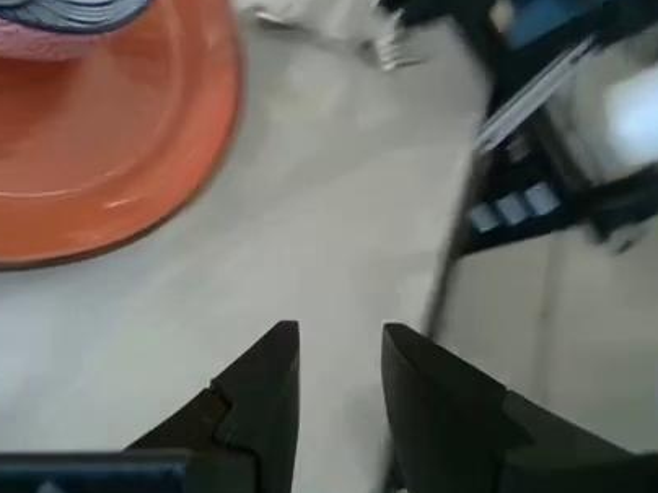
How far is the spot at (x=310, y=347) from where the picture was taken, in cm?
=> 33 centimeters.
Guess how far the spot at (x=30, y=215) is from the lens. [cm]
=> 21 centimeters.
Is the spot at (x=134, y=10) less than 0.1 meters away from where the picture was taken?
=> No.
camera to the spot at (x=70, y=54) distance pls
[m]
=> 0.21 meters.
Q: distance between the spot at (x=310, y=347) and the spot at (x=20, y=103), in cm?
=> 21 centimeters.
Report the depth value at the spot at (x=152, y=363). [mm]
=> 250 millimeters.
